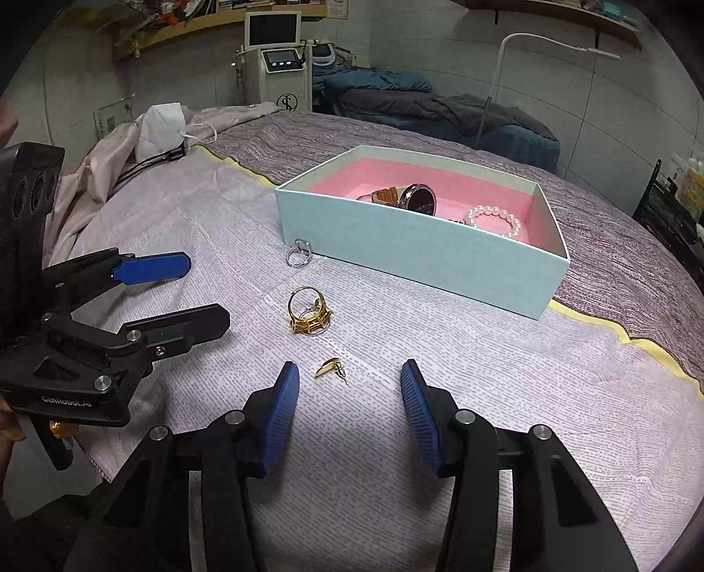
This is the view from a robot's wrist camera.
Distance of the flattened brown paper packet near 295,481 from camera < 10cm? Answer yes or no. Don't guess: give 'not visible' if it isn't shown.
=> not visible
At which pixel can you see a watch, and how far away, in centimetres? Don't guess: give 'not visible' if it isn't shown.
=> 414,200, 20.5cm
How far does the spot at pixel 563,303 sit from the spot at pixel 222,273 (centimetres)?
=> Straight line: 25.1cm.
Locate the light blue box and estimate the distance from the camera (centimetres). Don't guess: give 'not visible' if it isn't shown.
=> 418,260, 16.2cm
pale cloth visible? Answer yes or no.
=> yes
